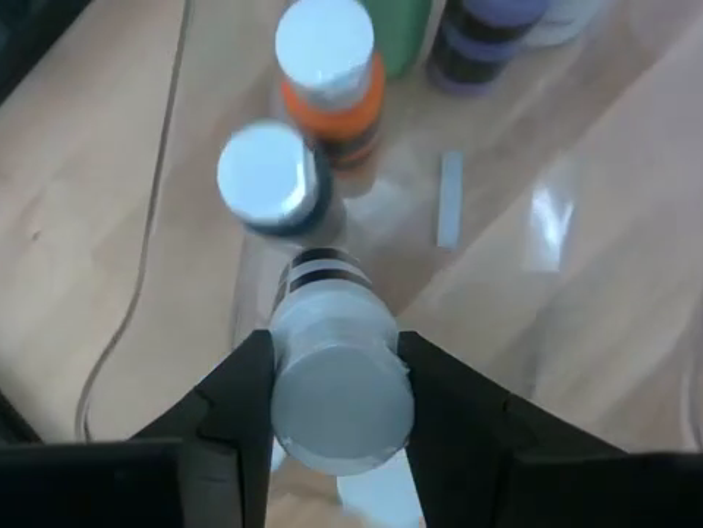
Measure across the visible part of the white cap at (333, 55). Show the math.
True size ≈ 2.5 cm
Edge pixels: (277, 55), (371, 55)
Size in the image = 371 − 277 = 94 px
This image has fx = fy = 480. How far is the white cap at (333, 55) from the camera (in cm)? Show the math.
Depth = focal length × true size / size in the image = 480 × 2.5 / 94 = 12.8 cm
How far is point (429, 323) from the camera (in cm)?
22.2
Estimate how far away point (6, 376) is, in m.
0.253
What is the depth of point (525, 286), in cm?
21.6
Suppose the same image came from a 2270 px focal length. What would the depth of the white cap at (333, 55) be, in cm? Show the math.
Depth = focal length × true size / size in the image = 2270 × 2.5 / 94 = 60.4 cm
